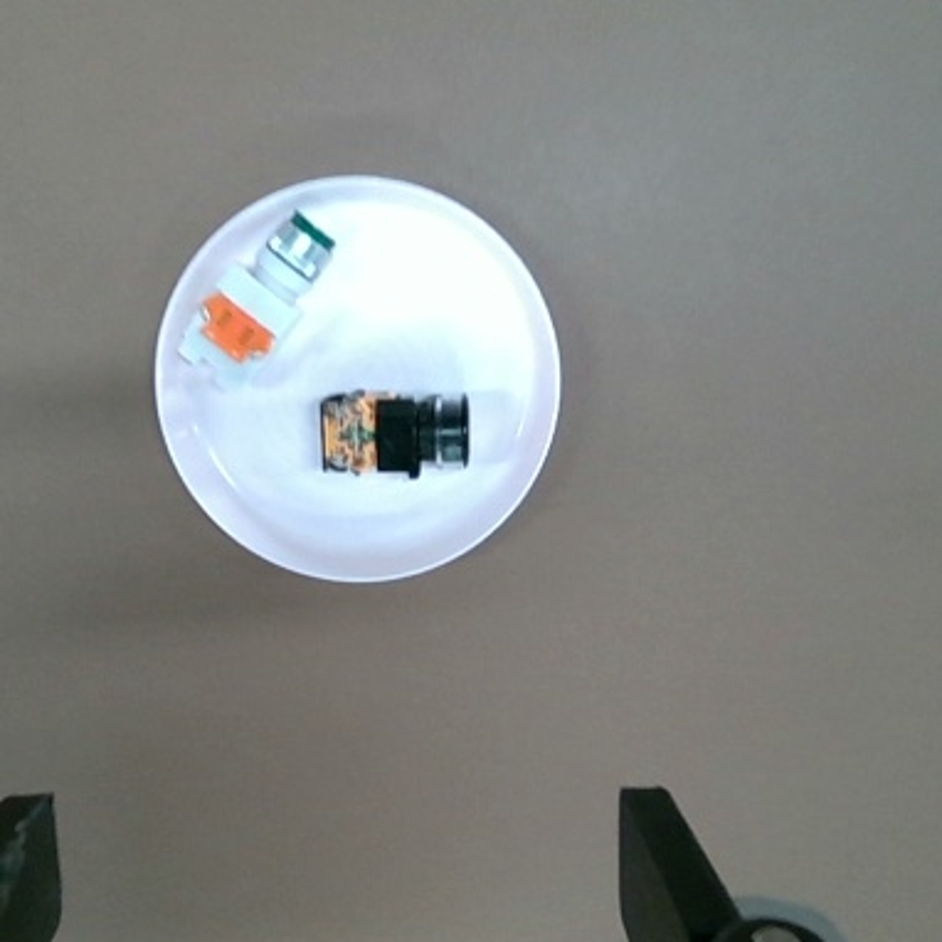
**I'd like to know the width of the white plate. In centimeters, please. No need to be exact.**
18 cm

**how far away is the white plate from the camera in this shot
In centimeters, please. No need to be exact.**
44 cm

